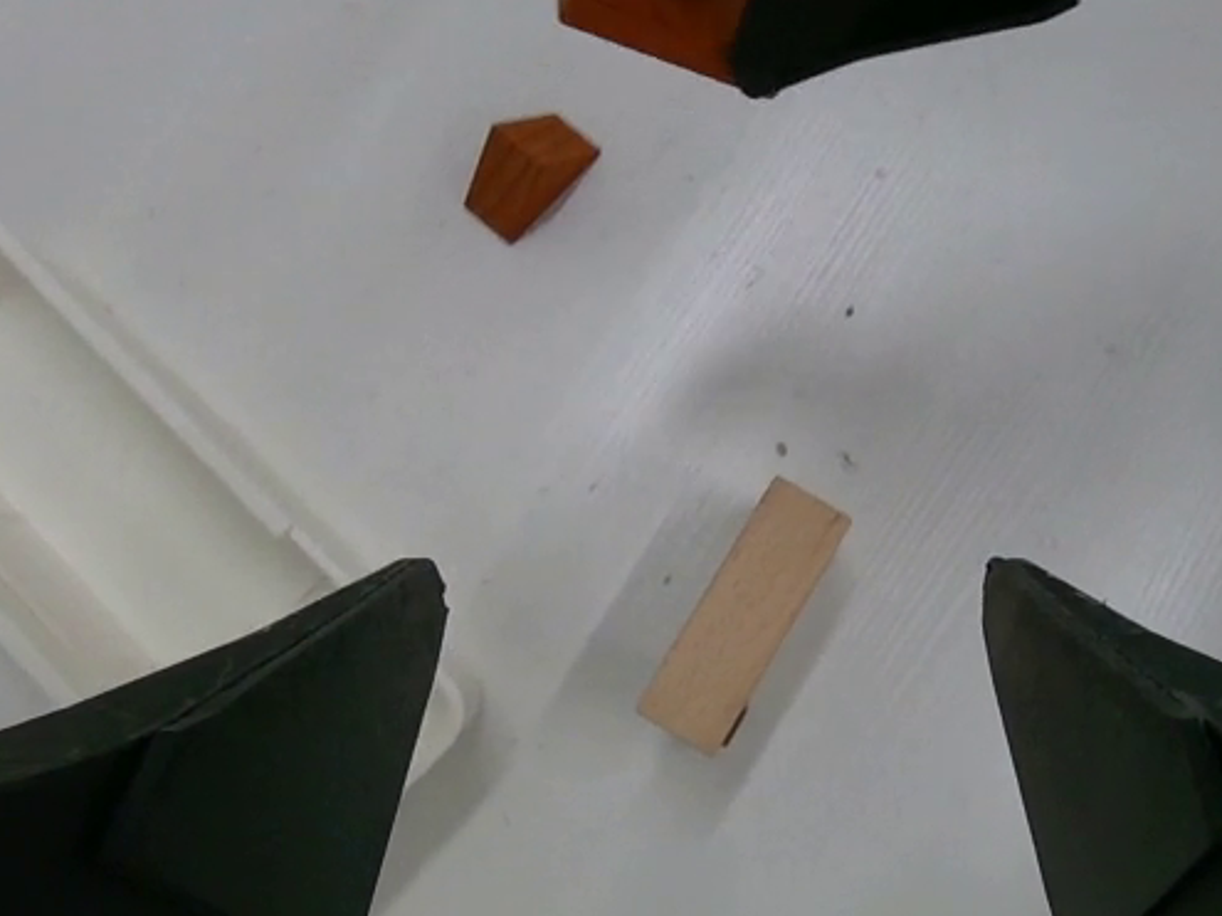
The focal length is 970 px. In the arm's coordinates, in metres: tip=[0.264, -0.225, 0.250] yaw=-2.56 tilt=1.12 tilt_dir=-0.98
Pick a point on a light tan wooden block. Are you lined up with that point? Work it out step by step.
Light tan wooden block: pixel (761, 591)
Where the gripper would land if lowered straight down: (738, 646)
Gap right in the image ≈ 0.008 m
Gap up in the image ≈ 0.018 m
Image right, in the arm's axes = (cos(yaw), sin(yaw)) = (cos(-2.56), sin(-2.56)) = (-0.836, -0.549)
Image up, in the arm's axes = (-sin(yaw), cos(yaw)) = (0.549, -0.836)
Move = gap right × image right + gap up × image up = 0.008 × (-0.836, -0.549) + 0.018 × (0.549, -0.836) = (0.003, -0.019) m
New position = tip + move = (0.264, -0.225) + (0.003, -0.019) = (0.267, -0.244) m
Distance to move = √(0.003² + (-0.019)²) = 0.019 m
Lined up (within 0.02 m)? 0.019 < 0.02, so yes
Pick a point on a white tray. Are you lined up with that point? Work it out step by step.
White tray: pixel (124, 537)
Where the gripper would land if lowered straight down: (738, 646)
Gap right in the image ≈ -0.252 m
Gap up in the image ≈ 0.050 m
Image right, in the arm's axes = (cos(yaw), sin(yaw)) = (cos(-2.56), sin(-2.56)) = (-0.836, -0.549)
Image up, in the arm's axes = (-sin(yaw), cos(yaw)) = (0.549, -0.836)
Move = gap right × image right + gap up × image up = -0.252 × (-0.836, -0.549) + 0.050 × (0.549, -0.836) = (0.238, 0.097) m
New position = tip + move = (0.264, -0.225) + (0.238, 0.097) = (0.502, -0.128) m
Distance to move = √(0.238² + 0.097²) = 0.257 m
Lined up (within 0.02 m)? 0.257 ≥ 0.02, so no
